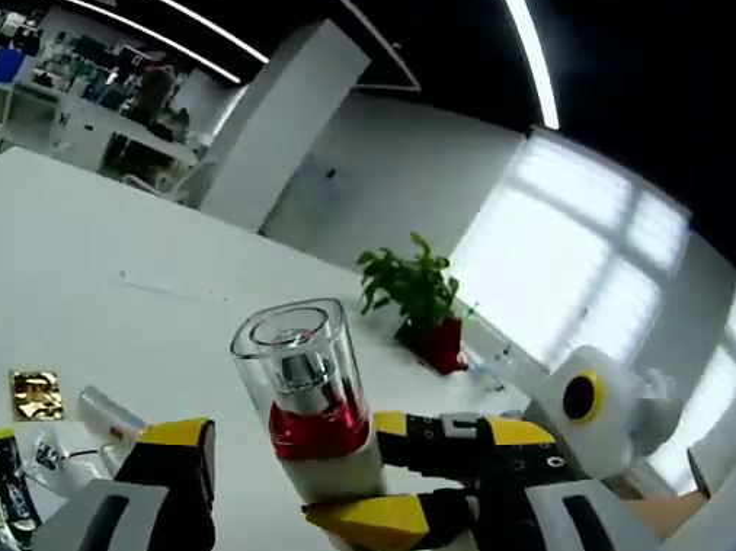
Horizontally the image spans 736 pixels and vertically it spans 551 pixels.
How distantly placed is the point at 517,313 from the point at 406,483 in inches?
85.99

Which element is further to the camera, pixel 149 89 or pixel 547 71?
pixel 149 89

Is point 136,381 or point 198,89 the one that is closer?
point 136,381

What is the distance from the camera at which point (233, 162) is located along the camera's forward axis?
8.359 feet

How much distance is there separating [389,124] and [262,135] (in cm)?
153.4

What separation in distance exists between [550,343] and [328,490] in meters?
2.484

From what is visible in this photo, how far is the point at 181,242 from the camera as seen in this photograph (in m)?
0.706

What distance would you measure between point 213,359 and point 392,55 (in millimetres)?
3368

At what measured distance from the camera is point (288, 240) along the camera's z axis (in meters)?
3.728

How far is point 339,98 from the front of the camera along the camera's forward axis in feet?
9.350

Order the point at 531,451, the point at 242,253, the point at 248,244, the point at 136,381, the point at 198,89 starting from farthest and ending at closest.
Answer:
the point at 198,89 → the point at 248,244 → the point at 242,253 → the point at 136,381 → the point at 531,451

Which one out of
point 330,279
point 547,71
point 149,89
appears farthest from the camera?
point 149,89

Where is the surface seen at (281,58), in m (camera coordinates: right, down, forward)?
(-0.817, -2.168, 2.438)

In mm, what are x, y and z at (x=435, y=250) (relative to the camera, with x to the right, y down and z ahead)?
(612, -224, 2747)

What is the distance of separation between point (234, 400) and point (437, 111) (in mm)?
3488

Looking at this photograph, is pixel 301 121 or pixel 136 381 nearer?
pixel 136 381

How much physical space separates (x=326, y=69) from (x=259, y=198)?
59.24 inches

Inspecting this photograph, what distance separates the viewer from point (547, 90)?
1664 millimetres

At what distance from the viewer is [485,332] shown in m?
2.355

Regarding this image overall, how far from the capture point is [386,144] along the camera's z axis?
10.841 ft

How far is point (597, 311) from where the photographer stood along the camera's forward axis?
1.899 meters

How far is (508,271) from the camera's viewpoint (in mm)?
2388

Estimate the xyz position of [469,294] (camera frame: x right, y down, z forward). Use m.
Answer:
(0.864, 0.157, 2.540)
